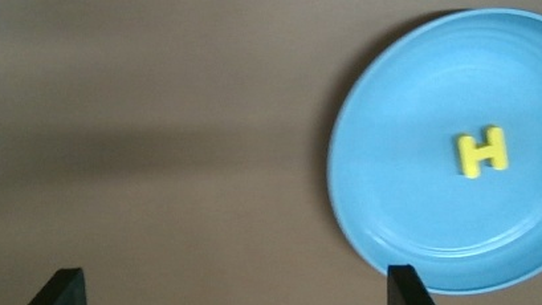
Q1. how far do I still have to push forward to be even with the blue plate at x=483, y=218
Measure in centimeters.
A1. Something like 19.2 cm.

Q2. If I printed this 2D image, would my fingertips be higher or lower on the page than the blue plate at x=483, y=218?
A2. The fingertips are lower in the 2D image.

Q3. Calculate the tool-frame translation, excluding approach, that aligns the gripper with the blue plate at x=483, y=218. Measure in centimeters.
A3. Move the gripper 16.2 cm right and 5.6 cm down.

